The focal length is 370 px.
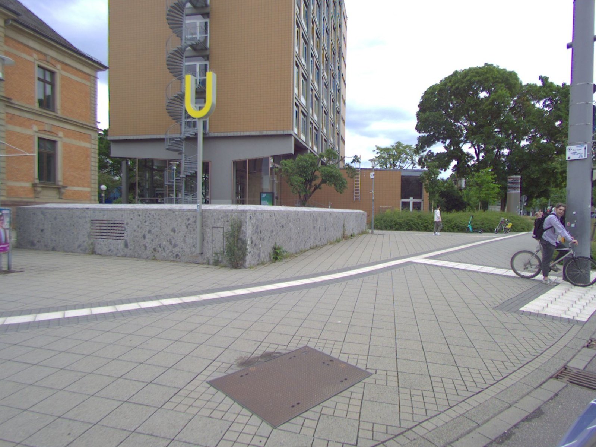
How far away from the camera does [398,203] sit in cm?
3390

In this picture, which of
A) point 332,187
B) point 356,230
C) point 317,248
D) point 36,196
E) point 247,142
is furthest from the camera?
point 332,187

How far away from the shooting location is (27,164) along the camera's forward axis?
21.3 m

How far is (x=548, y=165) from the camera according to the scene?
1532 inches

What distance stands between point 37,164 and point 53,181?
5.08 feet

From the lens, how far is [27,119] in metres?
21.2

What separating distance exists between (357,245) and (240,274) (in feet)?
23.3

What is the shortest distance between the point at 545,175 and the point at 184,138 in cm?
3780

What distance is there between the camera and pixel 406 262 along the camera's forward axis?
9955 millimetres

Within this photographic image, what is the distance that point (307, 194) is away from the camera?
3488cm

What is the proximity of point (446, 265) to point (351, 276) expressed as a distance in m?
3.43

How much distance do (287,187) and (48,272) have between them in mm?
28232

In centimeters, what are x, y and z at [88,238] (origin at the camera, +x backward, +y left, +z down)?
(-1036, 578, 40)

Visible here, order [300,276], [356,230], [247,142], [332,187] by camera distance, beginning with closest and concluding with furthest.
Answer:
[300,276], [356,230], [247,142], [332,187]

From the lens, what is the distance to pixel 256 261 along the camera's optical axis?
901 centimetres

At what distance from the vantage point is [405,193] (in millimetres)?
39440

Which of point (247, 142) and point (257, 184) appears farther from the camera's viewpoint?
point (257, 184)

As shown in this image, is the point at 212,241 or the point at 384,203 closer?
the point at 212,241

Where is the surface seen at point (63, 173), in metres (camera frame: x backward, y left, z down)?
(-23.62, 14.79, -3.04)

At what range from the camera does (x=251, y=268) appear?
8.60 meters

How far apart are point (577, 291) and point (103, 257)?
10.8 m

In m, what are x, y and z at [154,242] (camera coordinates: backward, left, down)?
(-9.55, 3.68, 0.46)

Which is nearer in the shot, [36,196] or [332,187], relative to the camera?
[36,196]
